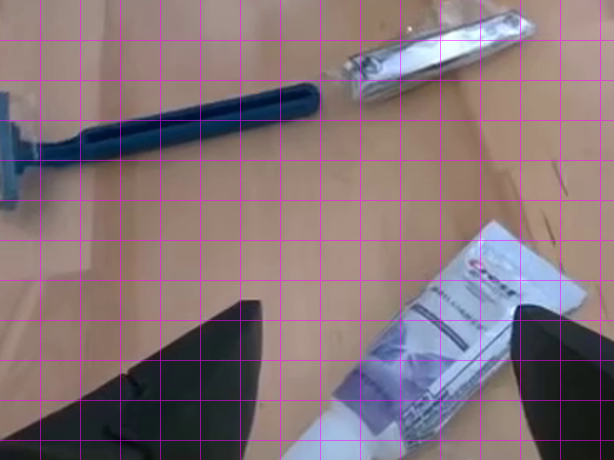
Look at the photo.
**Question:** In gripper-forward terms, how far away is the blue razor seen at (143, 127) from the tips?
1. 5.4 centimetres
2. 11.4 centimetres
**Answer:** 2. 11.4 centimetres

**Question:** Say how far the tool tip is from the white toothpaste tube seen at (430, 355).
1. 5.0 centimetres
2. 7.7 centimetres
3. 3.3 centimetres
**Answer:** 1. 5.0 centimetres

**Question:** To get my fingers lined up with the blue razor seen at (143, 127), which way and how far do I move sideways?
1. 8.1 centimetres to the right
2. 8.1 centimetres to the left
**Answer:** 2. 8.1 centimetres to the left

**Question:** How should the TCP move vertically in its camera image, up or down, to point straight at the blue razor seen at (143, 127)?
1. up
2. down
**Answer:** 1. up

